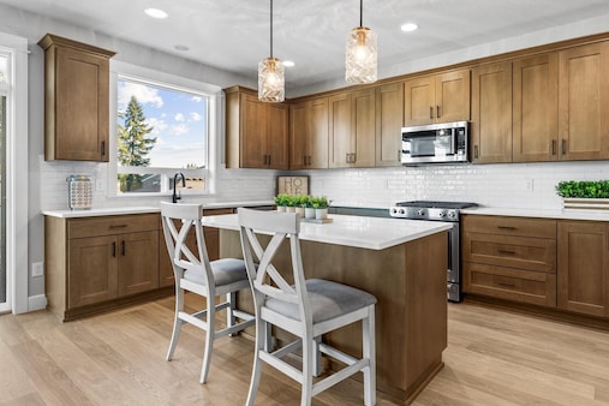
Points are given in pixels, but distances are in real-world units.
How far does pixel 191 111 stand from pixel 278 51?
1.44 metres

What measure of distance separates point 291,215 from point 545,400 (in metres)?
1.72

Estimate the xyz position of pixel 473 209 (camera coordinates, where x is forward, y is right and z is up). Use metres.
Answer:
(3.61, 1.70, -0.06)

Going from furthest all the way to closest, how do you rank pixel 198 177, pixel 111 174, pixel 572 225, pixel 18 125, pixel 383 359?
pixel 198 177 → pixel 111 174 → pixel 18 125 → pixel 572 225 → pixel 383 359

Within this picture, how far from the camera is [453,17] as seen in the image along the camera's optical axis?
3.27 m

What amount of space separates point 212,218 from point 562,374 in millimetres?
2518

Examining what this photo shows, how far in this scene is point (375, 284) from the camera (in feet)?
6.80

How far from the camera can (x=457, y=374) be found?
2.28 m

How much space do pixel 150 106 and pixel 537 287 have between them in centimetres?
450

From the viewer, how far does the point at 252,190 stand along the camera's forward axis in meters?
5.54

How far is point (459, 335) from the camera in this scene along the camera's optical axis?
2850 mm

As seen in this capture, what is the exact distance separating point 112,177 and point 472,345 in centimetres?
380

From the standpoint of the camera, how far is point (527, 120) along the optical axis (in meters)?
3.43

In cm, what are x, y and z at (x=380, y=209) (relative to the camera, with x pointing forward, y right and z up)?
(457, 95, -8)

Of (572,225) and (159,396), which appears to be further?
(572,225)

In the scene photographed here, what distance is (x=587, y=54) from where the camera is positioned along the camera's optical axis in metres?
3.07

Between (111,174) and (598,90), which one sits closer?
(598,90)

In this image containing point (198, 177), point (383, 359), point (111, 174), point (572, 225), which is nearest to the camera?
point (383, 359)

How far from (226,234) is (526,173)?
304cm

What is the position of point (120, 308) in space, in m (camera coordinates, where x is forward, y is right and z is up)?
(3.72, -1.71, -0.98)

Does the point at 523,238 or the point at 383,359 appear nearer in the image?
the point at 383,359

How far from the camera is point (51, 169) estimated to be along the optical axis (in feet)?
12.2

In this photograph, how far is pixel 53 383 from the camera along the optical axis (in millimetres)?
2347
